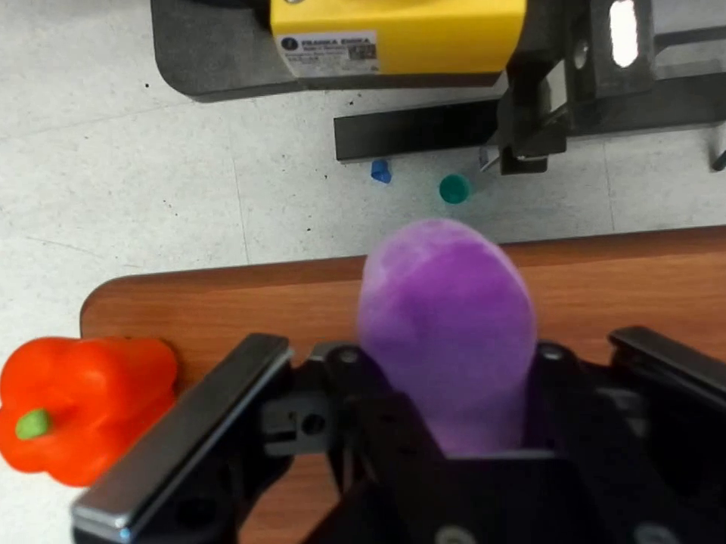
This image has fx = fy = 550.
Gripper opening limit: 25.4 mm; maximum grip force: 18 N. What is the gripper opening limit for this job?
The gripper opening limit is 25.4 mm.
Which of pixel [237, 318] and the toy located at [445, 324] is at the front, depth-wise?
toy located at [445, 324]
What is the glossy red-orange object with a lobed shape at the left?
A bell pepper, possibly a toy one
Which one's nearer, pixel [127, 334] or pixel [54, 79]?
pixel [127, 334]
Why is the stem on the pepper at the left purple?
The stem on that pepper is green, not purple.
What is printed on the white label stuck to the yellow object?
The label has dark printed text and a square code on it.
